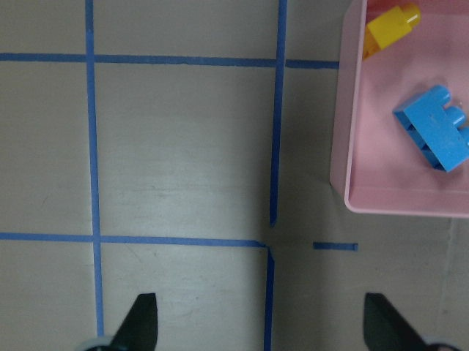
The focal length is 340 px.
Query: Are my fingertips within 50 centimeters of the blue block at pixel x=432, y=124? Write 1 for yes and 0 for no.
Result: 1
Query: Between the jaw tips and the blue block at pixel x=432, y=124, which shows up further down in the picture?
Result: the jaw tips
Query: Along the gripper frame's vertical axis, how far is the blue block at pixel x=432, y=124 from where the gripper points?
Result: up 9.1 centimeters
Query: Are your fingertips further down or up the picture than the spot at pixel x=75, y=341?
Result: up
